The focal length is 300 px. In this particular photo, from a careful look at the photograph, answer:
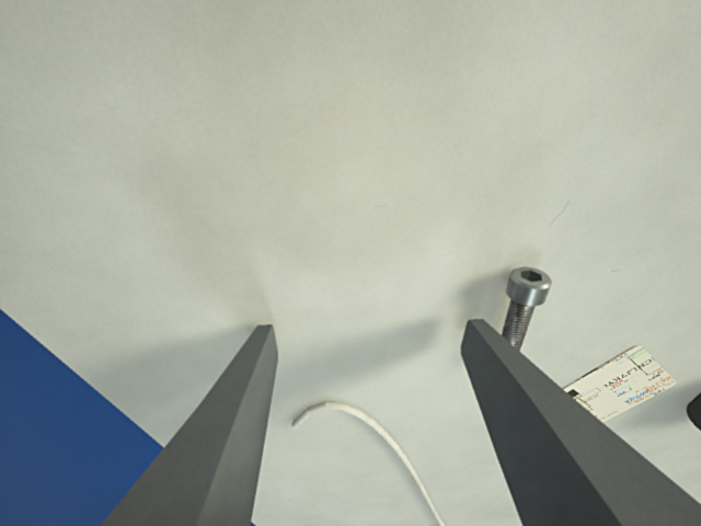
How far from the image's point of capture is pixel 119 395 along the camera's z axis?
0.399ft

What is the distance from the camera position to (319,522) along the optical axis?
0.708ft

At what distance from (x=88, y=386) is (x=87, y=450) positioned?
498 mm

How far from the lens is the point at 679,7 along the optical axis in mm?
68

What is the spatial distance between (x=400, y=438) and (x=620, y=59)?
0.175 meters

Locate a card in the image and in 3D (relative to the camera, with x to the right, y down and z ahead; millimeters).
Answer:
(620,384), at (138, 62, 152)

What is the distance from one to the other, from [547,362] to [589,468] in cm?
9.2

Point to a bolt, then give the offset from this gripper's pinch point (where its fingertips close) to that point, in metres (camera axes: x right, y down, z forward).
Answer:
[524,301], offset (0.050, -0.015, -0.012)

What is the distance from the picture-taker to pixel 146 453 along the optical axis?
1423 millimetres

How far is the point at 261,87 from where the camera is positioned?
0.227 ft

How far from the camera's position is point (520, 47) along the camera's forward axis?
7.0 centimetres

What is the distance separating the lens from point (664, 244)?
0.348 feet

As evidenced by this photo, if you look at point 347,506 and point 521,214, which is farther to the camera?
point 347,506

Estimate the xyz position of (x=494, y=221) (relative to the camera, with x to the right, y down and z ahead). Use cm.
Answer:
(4.6, -1.3, 9.4)

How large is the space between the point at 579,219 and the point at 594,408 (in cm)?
12.8

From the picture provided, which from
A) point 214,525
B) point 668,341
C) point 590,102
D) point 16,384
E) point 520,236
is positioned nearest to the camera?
point 214,525

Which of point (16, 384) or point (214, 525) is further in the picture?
point (16, 384)

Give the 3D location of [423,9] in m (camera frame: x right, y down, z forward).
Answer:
(0.016, -0.055, 0.064)

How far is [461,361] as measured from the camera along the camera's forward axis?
0.429ft
